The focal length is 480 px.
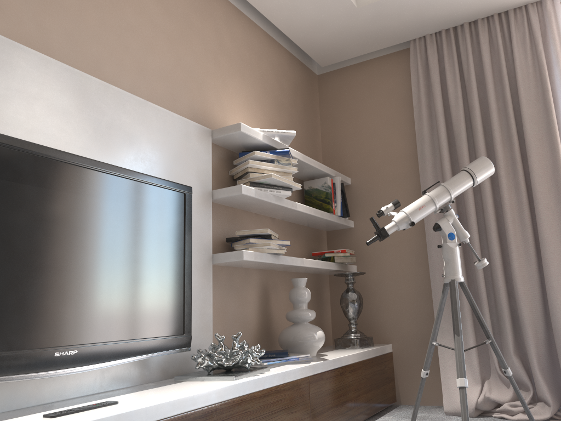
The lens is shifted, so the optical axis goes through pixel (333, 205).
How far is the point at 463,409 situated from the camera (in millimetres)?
2058

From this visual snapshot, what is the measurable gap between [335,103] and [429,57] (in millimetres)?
813

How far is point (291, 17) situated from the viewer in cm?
312

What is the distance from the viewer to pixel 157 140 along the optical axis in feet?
7.11

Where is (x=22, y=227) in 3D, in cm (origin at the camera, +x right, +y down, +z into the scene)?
(-93, 7, 144)

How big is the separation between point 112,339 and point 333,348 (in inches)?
69.7

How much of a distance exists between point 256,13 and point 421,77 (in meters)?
1.20

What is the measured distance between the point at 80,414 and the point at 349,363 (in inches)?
61.4

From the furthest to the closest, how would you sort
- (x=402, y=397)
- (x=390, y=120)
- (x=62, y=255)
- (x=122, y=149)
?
(x=390, y=120), (x=402, y=397), (x=122, y=149), (x=62, y=255)

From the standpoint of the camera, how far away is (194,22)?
2602 mm

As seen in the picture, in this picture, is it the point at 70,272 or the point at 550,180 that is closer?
the point at 70,272

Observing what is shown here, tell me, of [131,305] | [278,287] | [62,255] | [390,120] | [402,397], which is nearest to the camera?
[62,255]

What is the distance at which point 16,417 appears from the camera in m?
1.36

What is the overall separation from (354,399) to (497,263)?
3.73 feet

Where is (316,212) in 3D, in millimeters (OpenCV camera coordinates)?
(-105, 46, 3045)

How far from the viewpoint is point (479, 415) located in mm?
2750

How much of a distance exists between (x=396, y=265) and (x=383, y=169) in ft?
2.28

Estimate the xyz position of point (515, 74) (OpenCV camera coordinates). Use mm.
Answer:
(1156, -833, 3055)

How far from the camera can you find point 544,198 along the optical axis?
2.81 m

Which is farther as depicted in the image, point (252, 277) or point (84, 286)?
point (252, 277)

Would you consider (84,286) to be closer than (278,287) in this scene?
Yes

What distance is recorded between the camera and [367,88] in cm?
368

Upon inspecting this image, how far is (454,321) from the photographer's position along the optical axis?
2.28m
